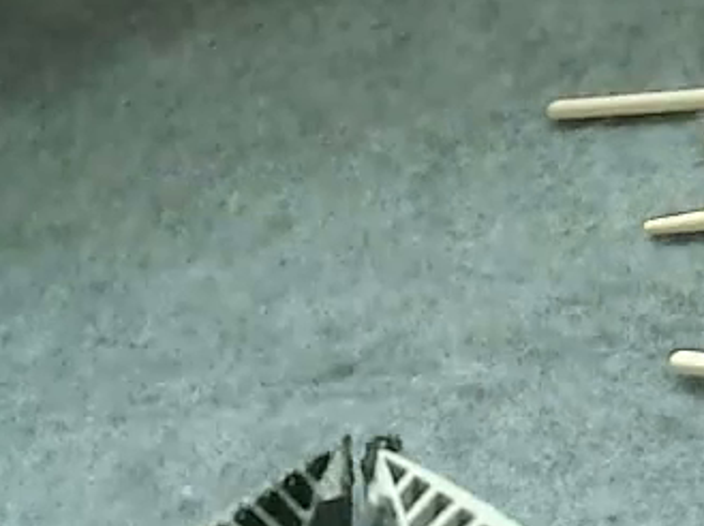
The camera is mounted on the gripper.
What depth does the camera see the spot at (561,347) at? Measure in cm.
25.6 cm.

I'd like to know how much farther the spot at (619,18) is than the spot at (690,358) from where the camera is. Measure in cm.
8.8 cm.

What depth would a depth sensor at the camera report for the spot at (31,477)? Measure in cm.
32.8 cm.

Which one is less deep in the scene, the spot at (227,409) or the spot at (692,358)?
The spot at (692,358).

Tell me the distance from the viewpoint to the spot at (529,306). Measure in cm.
26.9 cm.

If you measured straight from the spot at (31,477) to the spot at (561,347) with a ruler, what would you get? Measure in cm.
18.7 cm.

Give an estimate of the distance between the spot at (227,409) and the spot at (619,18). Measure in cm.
18.0 cm.

